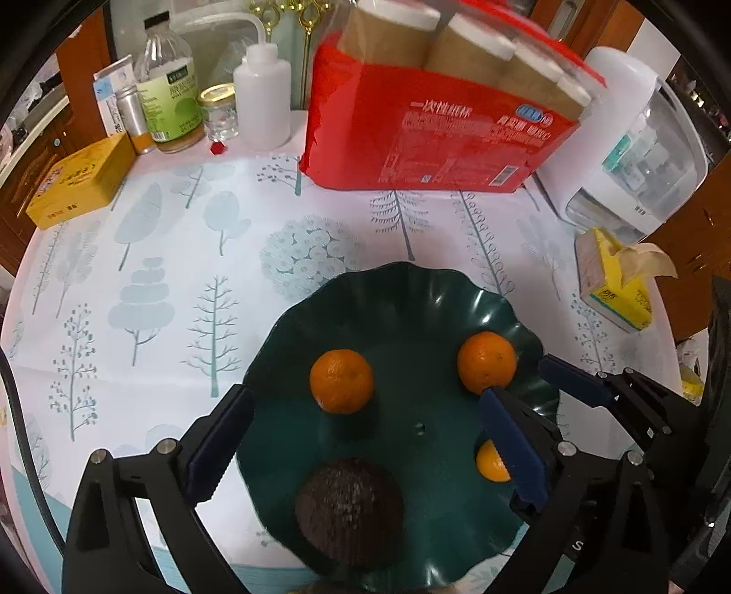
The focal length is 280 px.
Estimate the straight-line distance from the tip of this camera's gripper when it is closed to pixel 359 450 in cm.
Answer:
7.2

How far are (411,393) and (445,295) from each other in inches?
3.13

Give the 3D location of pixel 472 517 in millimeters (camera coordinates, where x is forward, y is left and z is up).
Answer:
(158, -82, -157)

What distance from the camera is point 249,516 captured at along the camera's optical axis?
14.3cm

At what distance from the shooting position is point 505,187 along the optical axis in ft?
0.984

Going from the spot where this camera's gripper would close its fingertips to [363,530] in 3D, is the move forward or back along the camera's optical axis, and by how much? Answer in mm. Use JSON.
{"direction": "back", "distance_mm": 24}

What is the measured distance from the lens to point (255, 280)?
0.212 metres

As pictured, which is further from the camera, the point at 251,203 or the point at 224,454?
the point at 251,203

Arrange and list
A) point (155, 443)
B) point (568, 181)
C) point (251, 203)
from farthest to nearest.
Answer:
point (568, 181) > point (251, 203) > point (155, 443)

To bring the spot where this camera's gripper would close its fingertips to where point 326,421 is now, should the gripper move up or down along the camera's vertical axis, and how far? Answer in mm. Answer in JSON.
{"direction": "down", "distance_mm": 39}

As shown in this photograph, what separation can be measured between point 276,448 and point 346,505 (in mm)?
64

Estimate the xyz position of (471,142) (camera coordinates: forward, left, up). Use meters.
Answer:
(0.211, -0.099, 0.154)

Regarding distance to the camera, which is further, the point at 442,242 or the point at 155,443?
the point at 442,242

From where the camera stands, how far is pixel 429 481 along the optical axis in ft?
0.552

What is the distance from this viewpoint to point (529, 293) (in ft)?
0.840

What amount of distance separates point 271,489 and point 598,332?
0.376 meters

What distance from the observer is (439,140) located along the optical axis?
20.5 centimetres

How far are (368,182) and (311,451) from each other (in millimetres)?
238

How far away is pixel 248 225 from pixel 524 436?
25.1 cm

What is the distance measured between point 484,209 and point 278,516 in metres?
0.348

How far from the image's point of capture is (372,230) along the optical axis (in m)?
0.250

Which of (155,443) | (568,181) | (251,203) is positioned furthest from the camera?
(568,181)

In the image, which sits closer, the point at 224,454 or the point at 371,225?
the point at 224,454

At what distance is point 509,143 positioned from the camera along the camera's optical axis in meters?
0.214

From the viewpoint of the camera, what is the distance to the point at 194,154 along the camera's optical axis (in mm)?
261

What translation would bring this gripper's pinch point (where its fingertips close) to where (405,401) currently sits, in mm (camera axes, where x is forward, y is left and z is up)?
(58, -29, -30)

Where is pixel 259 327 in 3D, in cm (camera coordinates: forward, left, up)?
(19.8, 7.7, -1.3)
